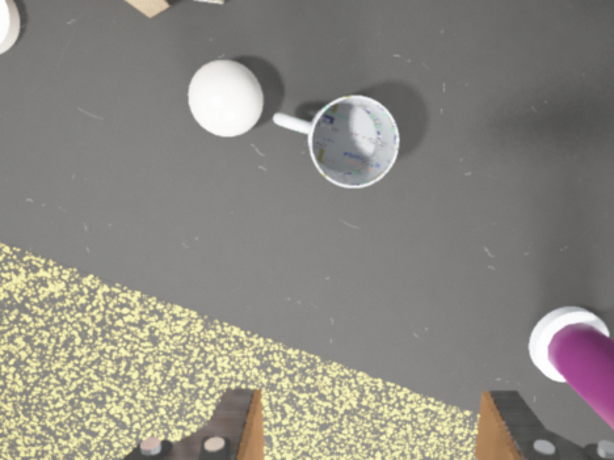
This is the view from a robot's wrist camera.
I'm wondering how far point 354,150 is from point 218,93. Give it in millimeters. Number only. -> 151
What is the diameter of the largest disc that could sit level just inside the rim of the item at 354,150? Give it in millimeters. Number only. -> 74
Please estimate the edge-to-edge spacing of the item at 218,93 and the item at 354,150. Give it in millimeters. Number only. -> 14
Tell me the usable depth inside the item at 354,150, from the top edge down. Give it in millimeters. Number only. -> 88
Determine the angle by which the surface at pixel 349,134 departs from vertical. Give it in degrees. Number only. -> 90
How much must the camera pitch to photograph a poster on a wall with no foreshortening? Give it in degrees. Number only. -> 77
